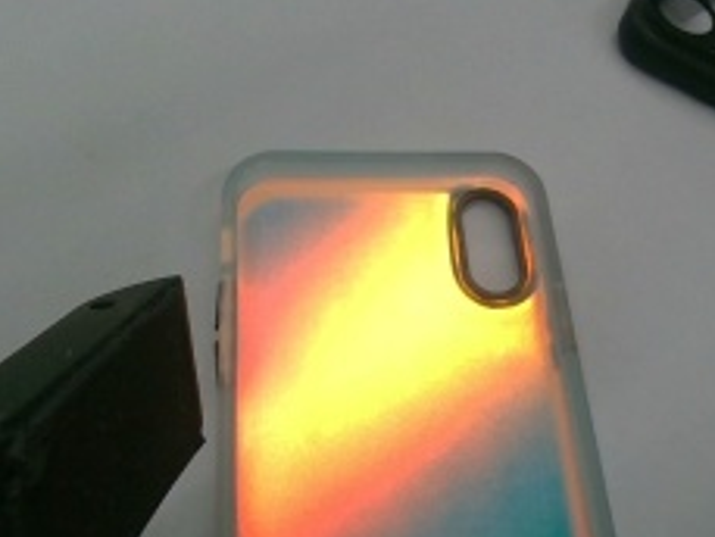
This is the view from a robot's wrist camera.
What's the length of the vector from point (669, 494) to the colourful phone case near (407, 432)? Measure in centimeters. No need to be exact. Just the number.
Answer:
6
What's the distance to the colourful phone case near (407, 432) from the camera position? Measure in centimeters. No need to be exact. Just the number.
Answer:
14
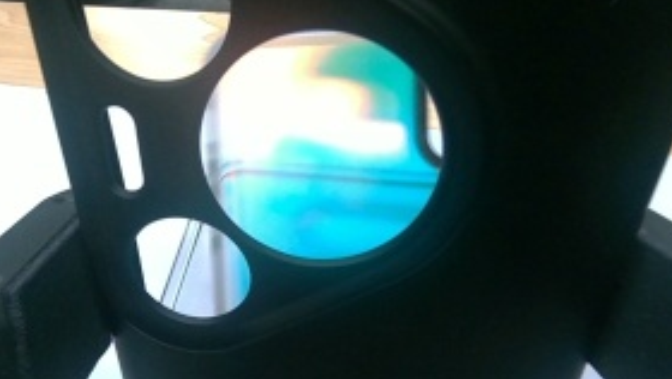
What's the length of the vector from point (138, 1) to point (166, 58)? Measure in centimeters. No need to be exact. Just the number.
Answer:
129
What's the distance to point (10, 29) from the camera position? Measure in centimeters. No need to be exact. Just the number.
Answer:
35
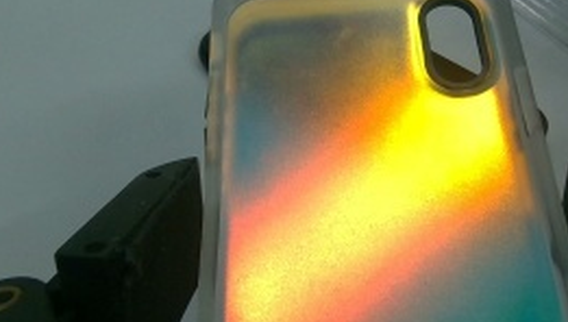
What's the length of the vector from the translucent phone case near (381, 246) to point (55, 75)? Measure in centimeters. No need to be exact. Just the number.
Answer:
18
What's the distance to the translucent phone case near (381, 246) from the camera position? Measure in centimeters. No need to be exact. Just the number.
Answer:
8
